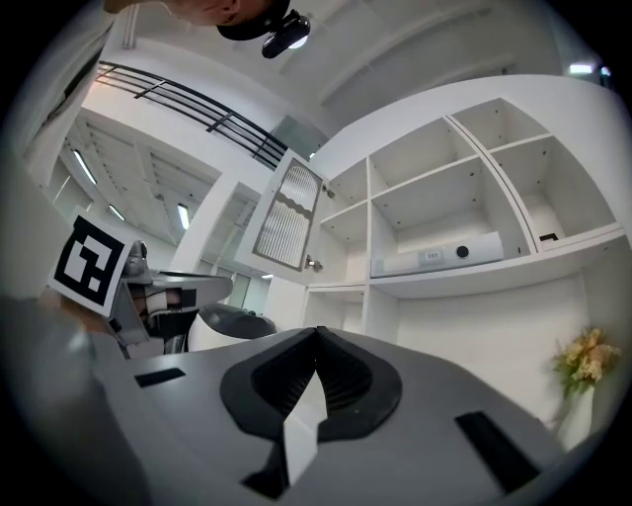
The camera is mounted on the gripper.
checking depth order, the spot at <378, 139> or the spot at <228, 153> nearer the camera?
=> spot at <378, 139>
Give me the difference in range between the spot at <208, 164> and the spot at <238, 254>, the first being farther. Answer in m. A rough figure will do. Just the number.
=> 0.8
Less than 0.2 meters between the lens and the spot at <301, 340>? True or false?
=> true
The spot at <208, 175> is it farther from camera than the spot at <329, 129>? True or false?
=> false
Between the spot at <301, 340> and the spot at <378, 139>, how far is it (m)? A rough figure will do. Just the number.
=> 1.5
What is the distance between the spot at <329, 129> and the spot at <238, 254>, measured point to point (m)? A rough figure will do. Just the number.
=> 4.2
